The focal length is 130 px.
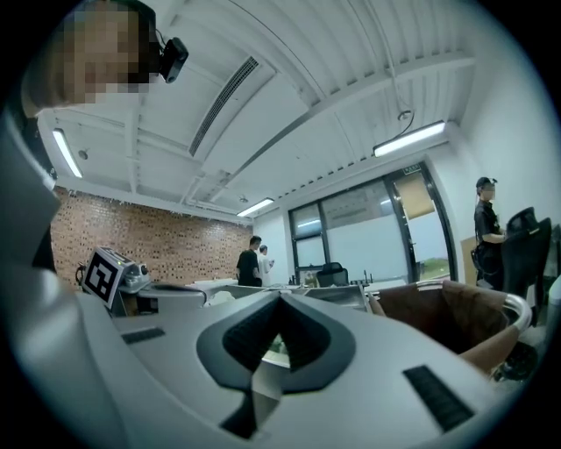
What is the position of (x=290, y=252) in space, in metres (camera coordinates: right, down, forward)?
(0.267, 0.705, 3.262)

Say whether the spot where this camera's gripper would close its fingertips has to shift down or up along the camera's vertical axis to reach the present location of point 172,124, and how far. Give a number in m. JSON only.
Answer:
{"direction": "up", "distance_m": 1.264}

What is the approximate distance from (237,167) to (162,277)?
2.937 meters

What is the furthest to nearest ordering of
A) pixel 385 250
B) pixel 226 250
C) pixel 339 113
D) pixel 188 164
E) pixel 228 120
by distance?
pixel 226 250, pixel 385 250, pixel 188 164, pixel 339 113, pixel 228 120

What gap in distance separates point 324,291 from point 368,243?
7.936 feet

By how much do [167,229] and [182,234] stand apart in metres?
0.382

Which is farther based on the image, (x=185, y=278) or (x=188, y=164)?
(x=185, y=278)

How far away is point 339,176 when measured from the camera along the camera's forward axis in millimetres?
2549

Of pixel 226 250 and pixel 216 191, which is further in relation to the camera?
pixel 226 250

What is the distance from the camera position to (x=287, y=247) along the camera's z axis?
3.228 m

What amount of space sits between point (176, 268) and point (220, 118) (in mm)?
3184

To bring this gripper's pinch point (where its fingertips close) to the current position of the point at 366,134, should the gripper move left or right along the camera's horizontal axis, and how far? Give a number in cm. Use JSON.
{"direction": "right", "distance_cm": 142.9}

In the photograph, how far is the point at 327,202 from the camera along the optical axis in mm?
3043

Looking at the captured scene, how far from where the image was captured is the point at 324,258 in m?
2.826

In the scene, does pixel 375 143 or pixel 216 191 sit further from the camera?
pixel 216 191

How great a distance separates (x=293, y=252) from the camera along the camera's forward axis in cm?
330.7

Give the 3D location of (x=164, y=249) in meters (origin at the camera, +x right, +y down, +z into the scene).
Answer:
(-2.668, 0.592, 2.468)

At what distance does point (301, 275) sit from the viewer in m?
3.105

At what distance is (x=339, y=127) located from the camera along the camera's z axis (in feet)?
5.320

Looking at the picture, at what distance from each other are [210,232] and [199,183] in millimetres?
1636

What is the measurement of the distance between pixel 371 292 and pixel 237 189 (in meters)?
2.990

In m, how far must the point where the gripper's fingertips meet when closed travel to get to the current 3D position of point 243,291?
0.694

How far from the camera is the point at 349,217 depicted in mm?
2673

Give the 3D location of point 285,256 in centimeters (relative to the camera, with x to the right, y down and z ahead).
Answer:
(13.4, 80.3, 320.6)

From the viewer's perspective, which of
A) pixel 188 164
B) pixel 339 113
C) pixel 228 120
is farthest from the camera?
pixel 188 164

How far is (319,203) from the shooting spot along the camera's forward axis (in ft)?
10.273

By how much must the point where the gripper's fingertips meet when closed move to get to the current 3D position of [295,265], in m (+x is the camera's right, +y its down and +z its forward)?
(0.408, 0.987, 3.129)
